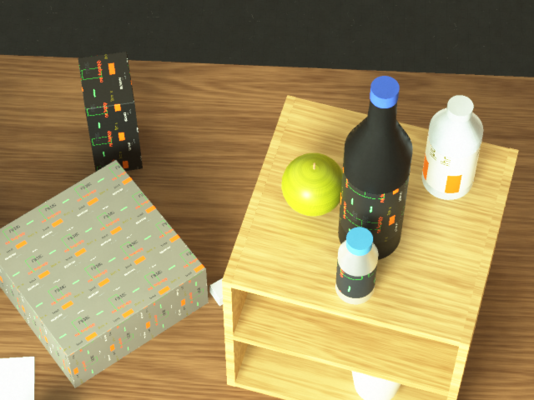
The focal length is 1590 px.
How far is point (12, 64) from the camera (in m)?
2.41
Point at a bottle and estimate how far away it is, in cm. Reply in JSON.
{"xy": [376, 171], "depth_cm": 173.7}
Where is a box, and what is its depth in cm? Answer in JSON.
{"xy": [110, 110], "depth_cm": 217.4}
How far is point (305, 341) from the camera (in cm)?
199.6
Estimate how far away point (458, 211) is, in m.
1.94
